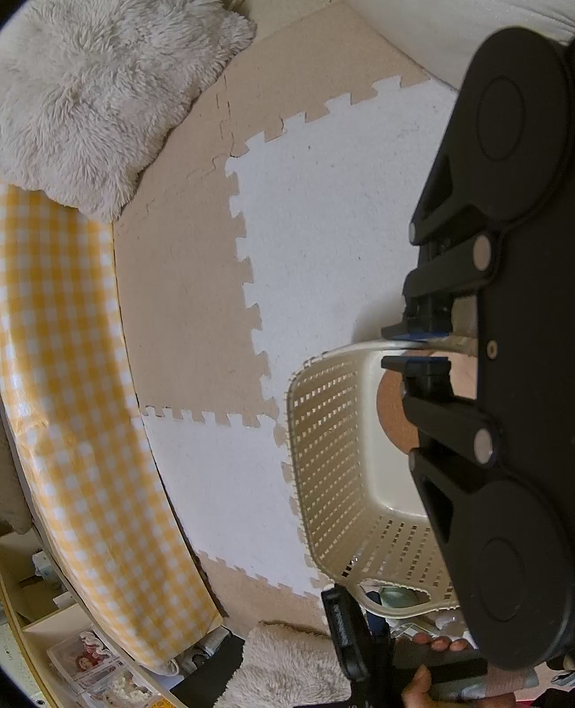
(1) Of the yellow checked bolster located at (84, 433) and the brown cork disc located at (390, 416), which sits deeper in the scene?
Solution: Probably the yellow checked bolster.
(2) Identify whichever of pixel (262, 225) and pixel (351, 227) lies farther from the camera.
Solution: I'd go with pixel (262, 225).
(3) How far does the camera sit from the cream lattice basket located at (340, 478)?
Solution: Around 9.0 inches.
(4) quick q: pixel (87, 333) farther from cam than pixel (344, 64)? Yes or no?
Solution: Yes
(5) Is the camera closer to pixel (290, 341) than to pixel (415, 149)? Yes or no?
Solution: No
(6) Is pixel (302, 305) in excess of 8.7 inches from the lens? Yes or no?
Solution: Yes
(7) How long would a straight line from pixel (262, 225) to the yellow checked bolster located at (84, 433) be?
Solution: Best guess: 14.9 inches.
